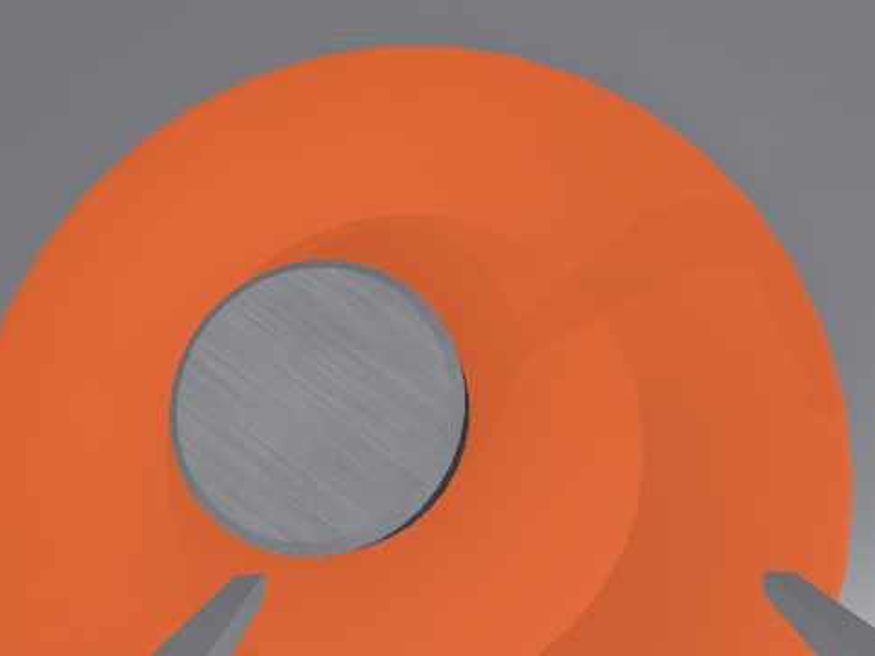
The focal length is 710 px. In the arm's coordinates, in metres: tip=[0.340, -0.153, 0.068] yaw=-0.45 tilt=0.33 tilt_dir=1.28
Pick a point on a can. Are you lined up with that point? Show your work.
Can: at (319, 409)
Where the gripper would land: (510, 555)
Gap right in the picture: about -0.052 m
Gap up in the picture: about 0.041 m
Picture right, in the arm's axes = (cos(yaw), sin(yaw)) = (cos(-0.45), sin(-0.45)) = (0.900, -0.435)
Picture up, in the arm's axes = (-sin(yaw), cos(yaw)) = (0.435, 0.900)
Move = gap right * picture right + gap up * picture up = -0.052 * (0.900, -0.435) + 0.041 * (0.435, 0.900) = (-0.029, 0.060) m
Goal = tip + move = (0.340, -0.153) + (-0.029, 0.060) = (0.311, -0.093) m
Distance to move = sqrt((-0.029)^2 + 0.060^2) = 0.067 m
Lined up (within 0.02 m)? 0.067 >= 0.02, so no
